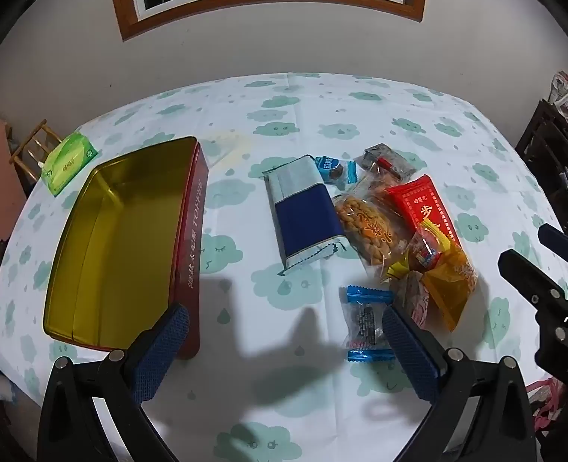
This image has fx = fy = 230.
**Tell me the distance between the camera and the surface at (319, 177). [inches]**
8.7 inches

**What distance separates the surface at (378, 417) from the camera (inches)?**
5.0 inches

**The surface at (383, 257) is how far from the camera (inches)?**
7.4 inches

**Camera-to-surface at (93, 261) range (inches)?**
8.3 inches

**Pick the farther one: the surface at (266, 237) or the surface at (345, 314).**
The surface at (266, 237)

